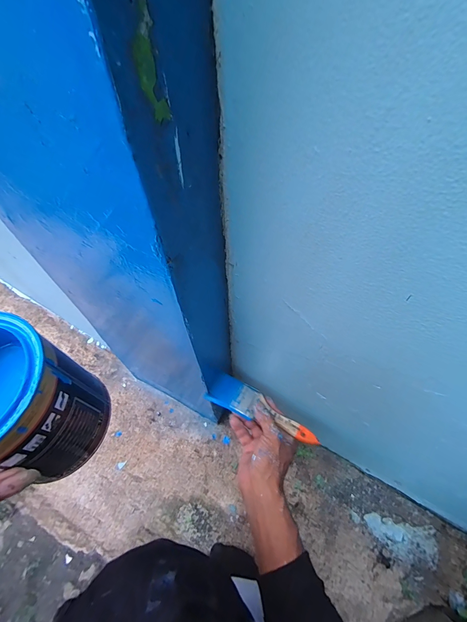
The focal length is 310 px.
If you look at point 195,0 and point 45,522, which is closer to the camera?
point 195,0

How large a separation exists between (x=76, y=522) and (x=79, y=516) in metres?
0.012

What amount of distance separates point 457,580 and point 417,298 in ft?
2.187

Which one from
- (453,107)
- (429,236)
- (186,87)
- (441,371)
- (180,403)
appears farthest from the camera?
(180,403)

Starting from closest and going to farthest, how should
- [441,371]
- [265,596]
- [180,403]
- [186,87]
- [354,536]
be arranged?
1. [186,87]
2. [441,371]
3. [265,596]
4. [354,536]
5. [180,403]

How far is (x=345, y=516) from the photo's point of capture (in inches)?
23.86

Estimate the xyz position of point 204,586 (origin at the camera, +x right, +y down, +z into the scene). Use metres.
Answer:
(-0.024, 0.232, 0.258)

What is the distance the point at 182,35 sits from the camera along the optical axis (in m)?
0.138

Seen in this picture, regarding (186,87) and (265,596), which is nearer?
(186,87)

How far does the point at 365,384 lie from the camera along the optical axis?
0.355 metres

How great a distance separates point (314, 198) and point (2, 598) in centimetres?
87.6

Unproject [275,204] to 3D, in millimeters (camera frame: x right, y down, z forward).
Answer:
(30, -77, 220)

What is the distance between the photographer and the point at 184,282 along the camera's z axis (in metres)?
0.242

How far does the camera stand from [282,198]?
21.2 cm

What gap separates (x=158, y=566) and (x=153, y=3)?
37.0 cm

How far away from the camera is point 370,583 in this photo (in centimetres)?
55.2

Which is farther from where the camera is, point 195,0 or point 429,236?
point 429,236

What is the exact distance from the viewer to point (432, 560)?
1.865ft

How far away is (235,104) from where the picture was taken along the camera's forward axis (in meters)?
0.179

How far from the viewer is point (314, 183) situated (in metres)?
0.190

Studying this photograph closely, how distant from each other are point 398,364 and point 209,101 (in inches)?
10.55

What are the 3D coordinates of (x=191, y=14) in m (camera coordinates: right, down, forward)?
(-0.019, -0.133, 0.138)

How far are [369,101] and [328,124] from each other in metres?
0.022
